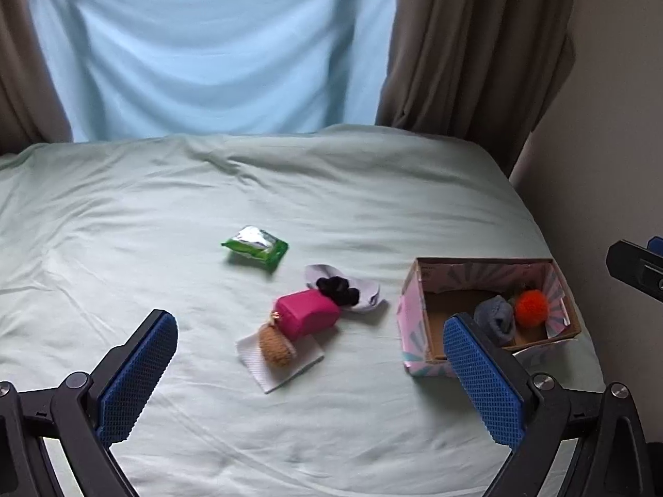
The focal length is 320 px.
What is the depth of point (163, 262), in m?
0.569
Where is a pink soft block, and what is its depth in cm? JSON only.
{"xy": [306, 311], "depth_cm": 45.6}
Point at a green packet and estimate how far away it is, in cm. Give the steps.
Location: (255, 244)
Edge pixels: (236, 234), (282, 257)
Size in the image = √((282 − 236)² + (257 − 234)²) = 51 px
Physical size ≈ 9.5 cm
Depth = focal length × physical size / size in the image = 320 × 9.5 / 51 = 59.6 cm
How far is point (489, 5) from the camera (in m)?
0.619
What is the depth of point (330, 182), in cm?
74.2
